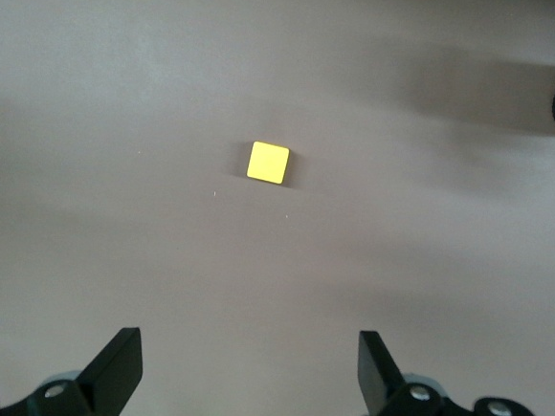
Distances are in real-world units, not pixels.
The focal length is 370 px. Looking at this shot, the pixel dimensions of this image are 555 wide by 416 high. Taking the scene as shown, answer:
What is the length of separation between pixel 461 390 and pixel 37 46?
864mm

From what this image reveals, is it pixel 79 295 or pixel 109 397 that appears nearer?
pixel 109 397

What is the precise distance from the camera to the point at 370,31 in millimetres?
519

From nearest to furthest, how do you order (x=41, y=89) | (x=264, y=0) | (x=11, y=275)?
(x=264, y=0)
(x=41, y=89)
(x=11, y=275)

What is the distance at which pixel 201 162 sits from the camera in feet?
1.850

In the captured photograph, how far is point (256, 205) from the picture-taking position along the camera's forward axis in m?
0.573

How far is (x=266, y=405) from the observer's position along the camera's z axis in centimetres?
64.0

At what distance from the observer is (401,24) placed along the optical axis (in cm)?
51.5

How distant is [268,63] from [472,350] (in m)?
0.560

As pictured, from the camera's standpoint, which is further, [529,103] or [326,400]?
[326,400]

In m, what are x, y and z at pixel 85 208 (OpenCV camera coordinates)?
(-0.305, 0.002, 0.585)

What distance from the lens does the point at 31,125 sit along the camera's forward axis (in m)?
0.563

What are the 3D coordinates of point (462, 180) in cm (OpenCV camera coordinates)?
(27.8, -4.2, 55.3)

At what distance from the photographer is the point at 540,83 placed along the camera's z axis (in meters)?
0.523

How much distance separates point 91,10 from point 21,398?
0.666 meters

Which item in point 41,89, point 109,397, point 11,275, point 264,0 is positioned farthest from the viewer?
point 11,275

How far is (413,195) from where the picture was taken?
561 millimetres

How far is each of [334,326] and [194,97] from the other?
0.423 meters

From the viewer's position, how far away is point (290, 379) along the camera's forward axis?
629mm

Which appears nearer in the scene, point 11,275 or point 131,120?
point 131,120

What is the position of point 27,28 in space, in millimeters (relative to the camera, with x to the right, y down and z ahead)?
(-367, -264, 536)

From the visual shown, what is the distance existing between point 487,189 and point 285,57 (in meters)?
0.360

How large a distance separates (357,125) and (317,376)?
417mm
